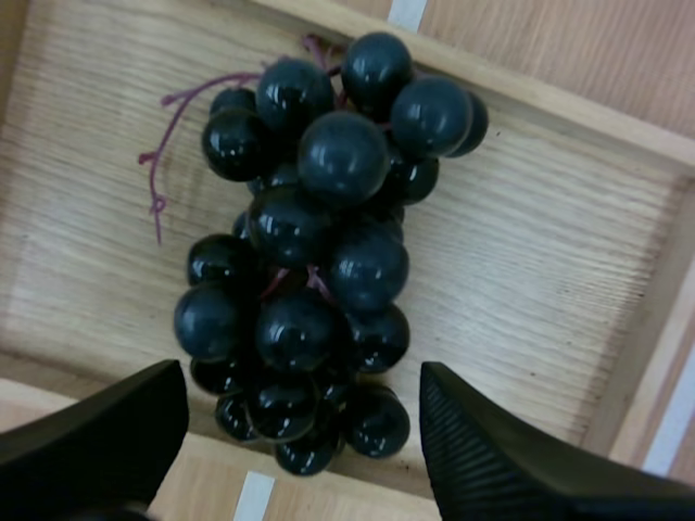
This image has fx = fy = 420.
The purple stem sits 0.145 meters from the camera.
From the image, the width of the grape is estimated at 0.021 meters.
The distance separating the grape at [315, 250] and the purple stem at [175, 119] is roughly 0.082 meters.
